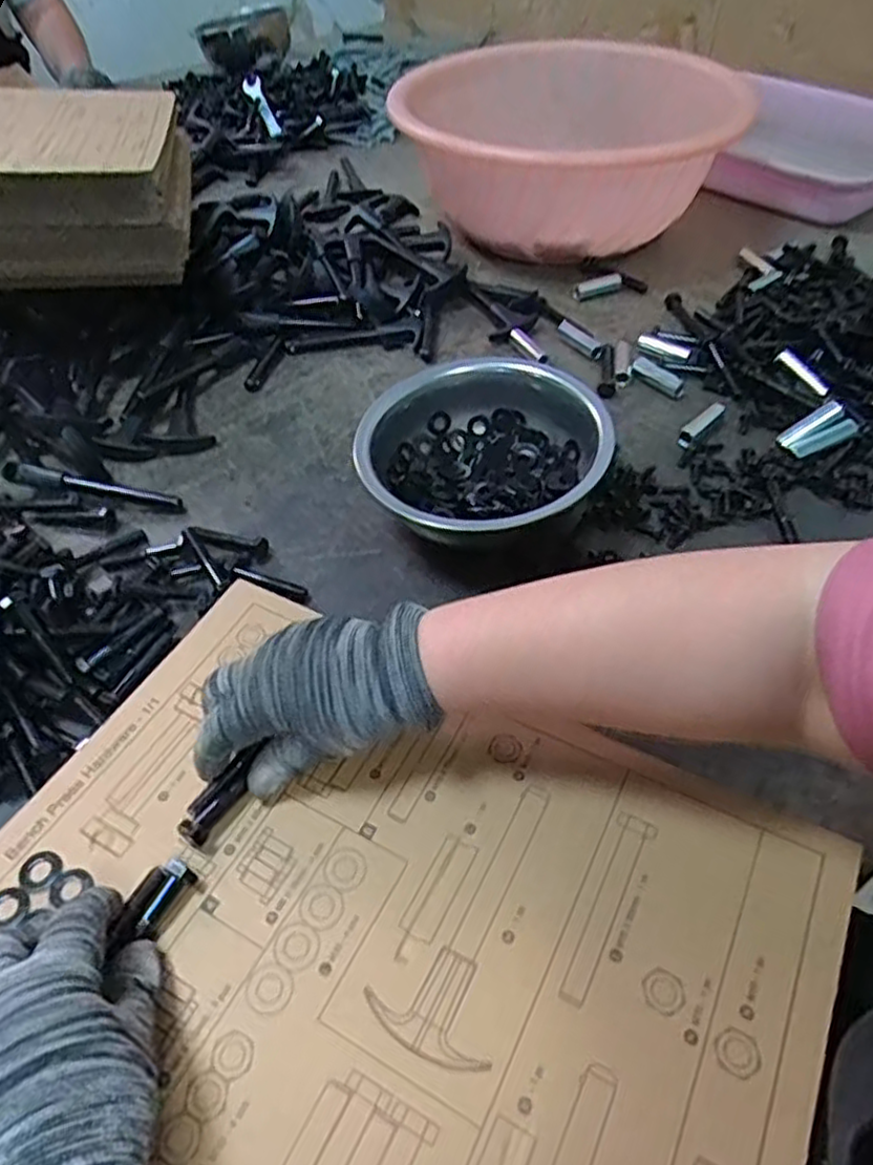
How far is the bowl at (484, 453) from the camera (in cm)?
52.6
